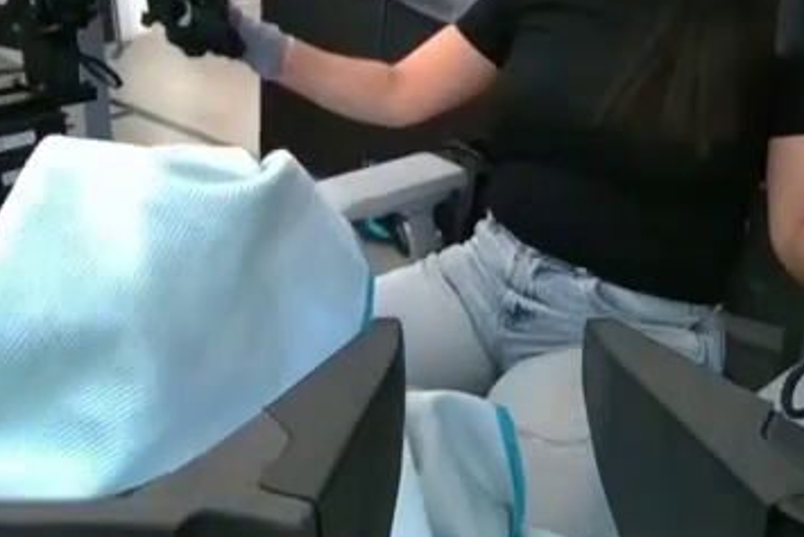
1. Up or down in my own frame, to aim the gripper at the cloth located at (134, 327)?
down
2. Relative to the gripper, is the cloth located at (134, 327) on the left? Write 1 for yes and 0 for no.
1
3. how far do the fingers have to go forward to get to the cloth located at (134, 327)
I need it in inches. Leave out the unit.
2.2
